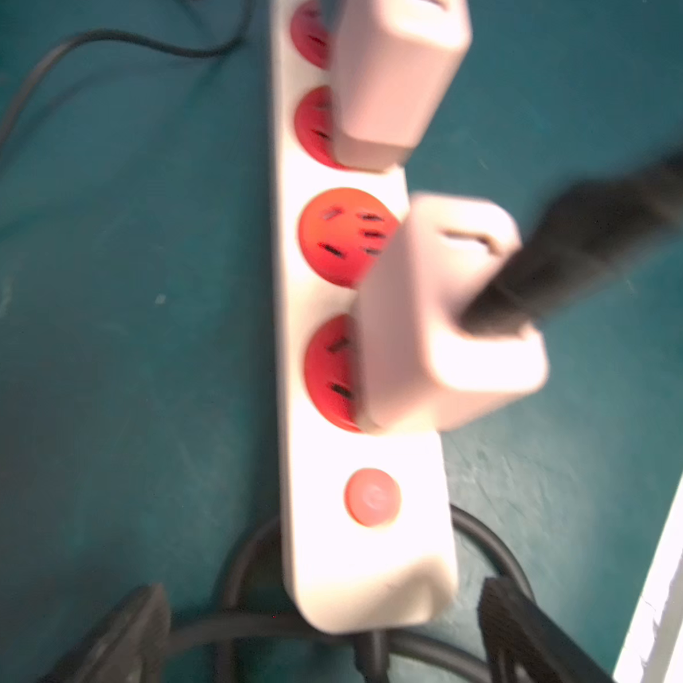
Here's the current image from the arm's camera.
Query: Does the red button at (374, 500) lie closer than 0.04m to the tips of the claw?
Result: Yep.
